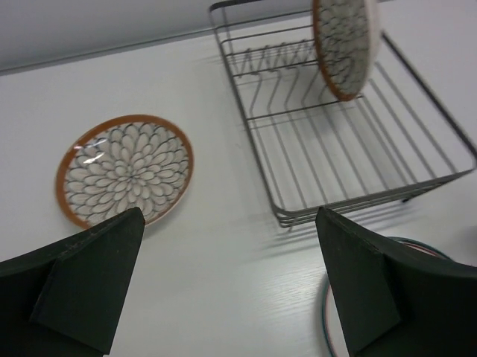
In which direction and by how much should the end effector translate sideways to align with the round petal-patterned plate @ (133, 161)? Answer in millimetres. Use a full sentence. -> I need to move sideways to line up with the round petal-patterned plate @ (133, 161), and the move is 165 millimeters left.
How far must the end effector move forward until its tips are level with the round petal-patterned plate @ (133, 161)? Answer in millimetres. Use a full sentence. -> Ignoring sideways offset, the round petal-patterned plate @ (133, 161) is ahead of the fingertips along the tool axis by 241 millimeters.
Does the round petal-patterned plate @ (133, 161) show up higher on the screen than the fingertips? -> Yes.
